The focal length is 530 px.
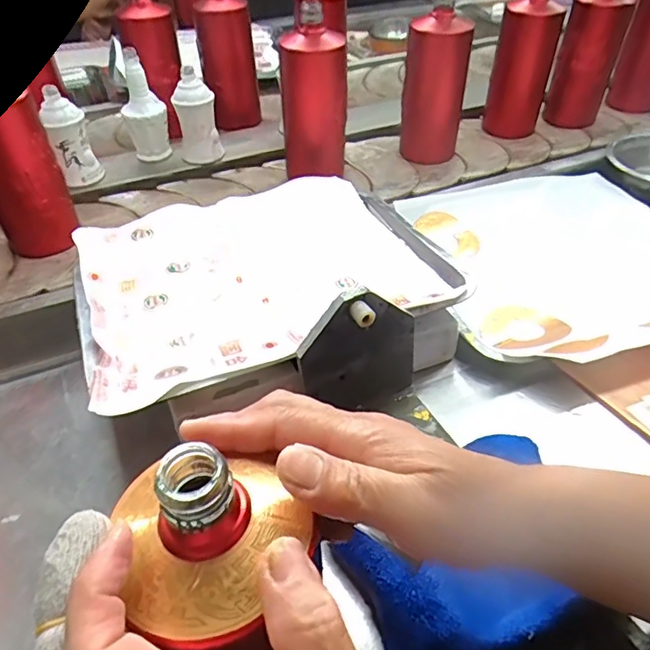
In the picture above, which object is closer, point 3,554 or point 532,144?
point 3,554

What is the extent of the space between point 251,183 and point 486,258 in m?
0.352

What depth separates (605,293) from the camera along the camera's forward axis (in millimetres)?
731

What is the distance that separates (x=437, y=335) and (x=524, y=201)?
1.092 ft

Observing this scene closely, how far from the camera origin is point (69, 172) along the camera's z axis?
0.713 m

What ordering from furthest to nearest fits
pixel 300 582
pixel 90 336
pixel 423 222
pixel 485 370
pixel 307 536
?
pixel 423 222, pixel 485 370, pixel 90 336, pixel 307 536, pixel 300 582

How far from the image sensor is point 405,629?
29.5 centimetres

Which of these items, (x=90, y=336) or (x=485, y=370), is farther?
(x=485, y=370)

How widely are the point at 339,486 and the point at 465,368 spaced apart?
0.348 metres

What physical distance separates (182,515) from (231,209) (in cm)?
49.6

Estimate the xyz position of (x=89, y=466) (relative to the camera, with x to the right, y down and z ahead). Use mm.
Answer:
(-196, 118, 443)

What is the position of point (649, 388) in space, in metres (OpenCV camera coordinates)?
(0.282, 0.055, 0.462)

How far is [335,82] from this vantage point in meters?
0.649

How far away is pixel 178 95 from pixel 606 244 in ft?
1.971

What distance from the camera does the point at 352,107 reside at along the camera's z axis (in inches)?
41.38

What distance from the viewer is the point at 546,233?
28.59 inches

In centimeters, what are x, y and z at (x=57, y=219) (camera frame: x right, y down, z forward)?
(-30.6, -12.1, 61.1)

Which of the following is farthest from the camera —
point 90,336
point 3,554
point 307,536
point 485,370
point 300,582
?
point 485,370

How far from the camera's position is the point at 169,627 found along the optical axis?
178 millimetres

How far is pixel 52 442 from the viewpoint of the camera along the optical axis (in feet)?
1.530

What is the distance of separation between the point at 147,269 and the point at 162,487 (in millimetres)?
408

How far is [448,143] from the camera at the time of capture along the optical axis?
79.8 cm

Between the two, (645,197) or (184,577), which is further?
(645,197)
